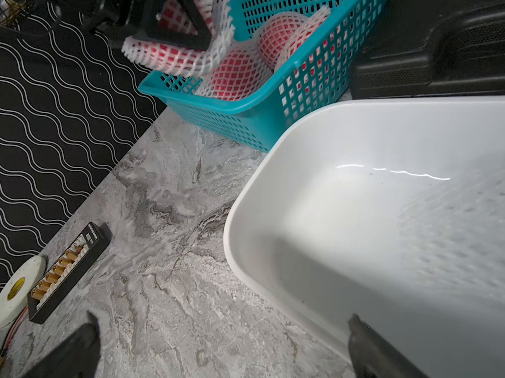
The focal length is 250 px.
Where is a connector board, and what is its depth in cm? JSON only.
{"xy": [68, 270], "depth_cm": 38.3}
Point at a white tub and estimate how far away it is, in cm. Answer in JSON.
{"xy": [232, 224], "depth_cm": 20.0}
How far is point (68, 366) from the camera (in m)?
0.079
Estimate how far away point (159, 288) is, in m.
0.290
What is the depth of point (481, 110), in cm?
15.2
